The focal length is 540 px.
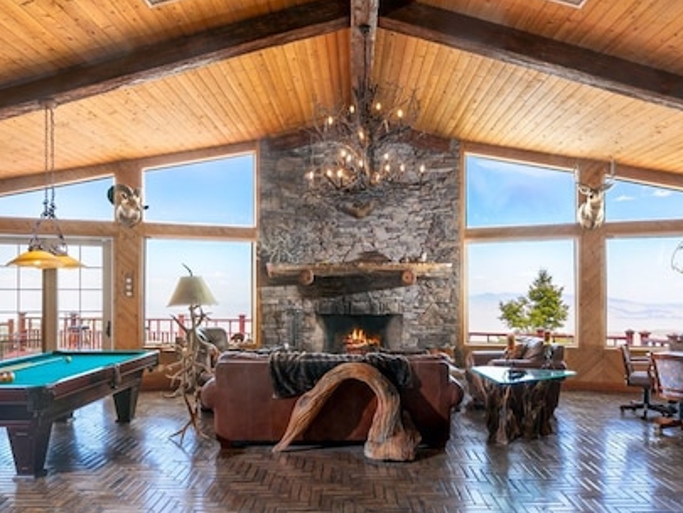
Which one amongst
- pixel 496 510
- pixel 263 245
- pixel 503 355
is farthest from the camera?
pixel 263 245

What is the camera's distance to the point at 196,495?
407 cm

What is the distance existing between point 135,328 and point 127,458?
3.72 m

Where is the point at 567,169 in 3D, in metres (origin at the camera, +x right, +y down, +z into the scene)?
(3.60, -1.39, 8.34)

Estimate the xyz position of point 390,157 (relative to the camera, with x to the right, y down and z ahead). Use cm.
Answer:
(51, -103, 552)

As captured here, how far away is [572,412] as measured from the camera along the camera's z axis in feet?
21.7

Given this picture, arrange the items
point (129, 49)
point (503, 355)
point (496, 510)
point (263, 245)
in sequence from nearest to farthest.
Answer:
point (496, 510) < point (129, 49) < point (503, 355) < point (263, 245)

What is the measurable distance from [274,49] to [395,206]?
3.63m

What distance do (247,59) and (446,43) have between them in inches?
92.6

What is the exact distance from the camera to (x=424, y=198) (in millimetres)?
8802

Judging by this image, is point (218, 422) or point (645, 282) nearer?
point (218, 422)

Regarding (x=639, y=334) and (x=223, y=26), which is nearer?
(x=223, y=26)

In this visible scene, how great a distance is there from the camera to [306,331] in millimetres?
8871

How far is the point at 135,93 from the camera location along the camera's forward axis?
616 cm

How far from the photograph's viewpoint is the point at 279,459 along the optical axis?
4.87 metres

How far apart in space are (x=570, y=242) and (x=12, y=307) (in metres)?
8.48

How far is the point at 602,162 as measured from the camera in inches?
318

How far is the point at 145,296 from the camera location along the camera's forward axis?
28.2ft

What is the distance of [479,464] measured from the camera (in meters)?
4.63

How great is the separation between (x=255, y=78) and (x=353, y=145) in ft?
6.65

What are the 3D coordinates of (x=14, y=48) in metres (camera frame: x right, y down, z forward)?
(-2.67, -1.71, 4.46)

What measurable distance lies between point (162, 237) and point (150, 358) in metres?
2.82

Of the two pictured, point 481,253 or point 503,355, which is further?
point 481,253
